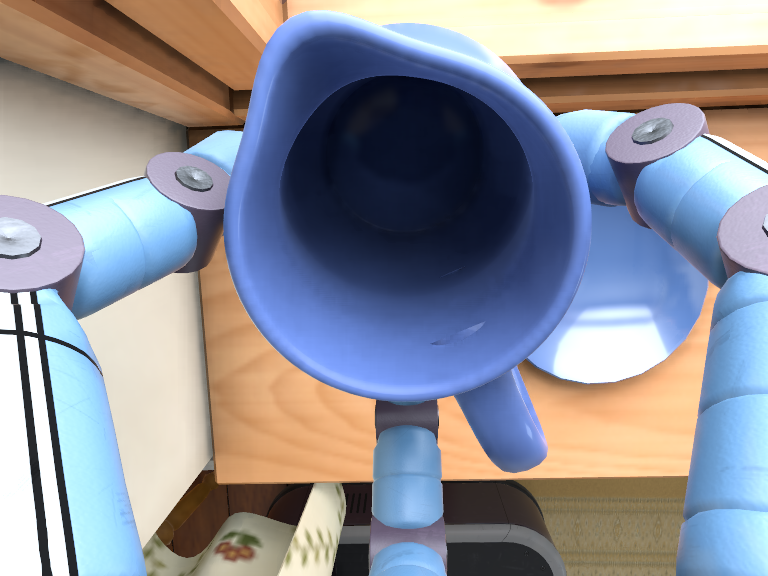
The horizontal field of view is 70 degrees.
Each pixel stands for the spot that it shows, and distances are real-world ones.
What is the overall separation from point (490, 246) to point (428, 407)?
5.2 cm

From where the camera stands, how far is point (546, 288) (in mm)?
100

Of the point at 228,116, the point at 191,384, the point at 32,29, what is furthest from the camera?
the point at 191,384

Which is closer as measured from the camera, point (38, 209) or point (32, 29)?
point (38, 209)

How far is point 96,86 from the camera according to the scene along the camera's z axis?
229 millimetres

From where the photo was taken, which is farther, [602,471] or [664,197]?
[602,471]

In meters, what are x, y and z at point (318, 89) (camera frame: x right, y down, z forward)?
(-0.012, -0.035, 0.098)

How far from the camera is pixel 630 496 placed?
45.95 inches

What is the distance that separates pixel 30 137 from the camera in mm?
201

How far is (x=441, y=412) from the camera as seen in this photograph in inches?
14.36

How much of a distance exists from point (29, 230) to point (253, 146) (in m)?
0.033

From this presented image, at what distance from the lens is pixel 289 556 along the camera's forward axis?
1.013 feet

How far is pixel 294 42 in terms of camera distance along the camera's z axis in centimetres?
8.1

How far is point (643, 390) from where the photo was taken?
35.8 centimetres

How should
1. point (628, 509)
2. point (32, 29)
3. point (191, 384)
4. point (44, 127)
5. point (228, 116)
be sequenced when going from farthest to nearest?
point (628, 509) → point (191, 384) → point (228, 116) → point (44, 127) → point (32, 29)

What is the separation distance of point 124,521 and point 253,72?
24.5cm

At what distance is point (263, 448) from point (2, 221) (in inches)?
12.81

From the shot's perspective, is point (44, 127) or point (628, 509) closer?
point (44, 127)

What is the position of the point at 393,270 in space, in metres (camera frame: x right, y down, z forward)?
(0.003, -0.006, 0.173)

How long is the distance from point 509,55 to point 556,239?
0.192 metres

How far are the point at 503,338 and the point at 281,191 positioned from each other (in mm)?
78

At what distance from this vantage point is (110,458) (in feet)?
0.197

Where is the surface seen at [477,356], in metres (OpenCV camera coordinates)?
(0.018, 0.013, 0.106)
